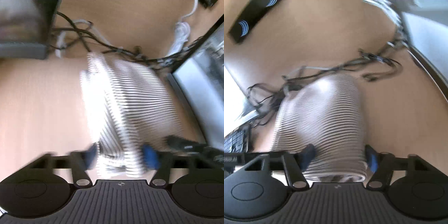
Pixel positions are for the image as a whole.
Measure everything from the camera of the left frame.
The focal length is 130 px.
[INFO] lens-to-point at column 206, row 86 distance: 27 centimetres
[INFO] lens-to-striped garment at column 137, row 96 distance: 16 centimetres
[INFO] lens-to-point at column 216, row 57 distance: 23 centimetres
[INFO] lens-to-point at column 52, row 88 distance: 20 centimetres
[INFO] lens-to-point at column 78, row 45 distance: 30 centimetres
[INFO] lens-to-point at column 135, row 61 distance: 36 centimetres
